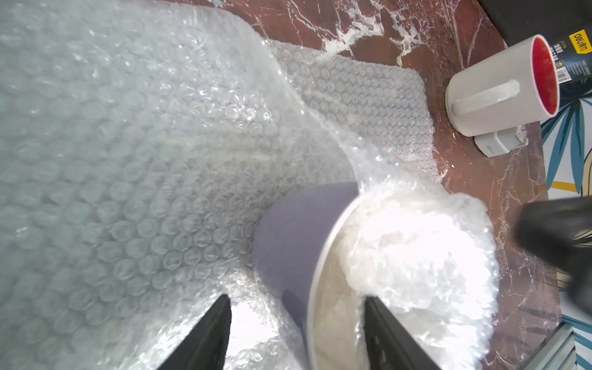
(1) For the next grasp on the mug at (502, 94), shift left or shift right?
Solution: right
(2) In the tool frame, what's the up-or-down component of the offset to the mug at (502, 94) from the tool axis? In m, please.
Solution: up 0.069
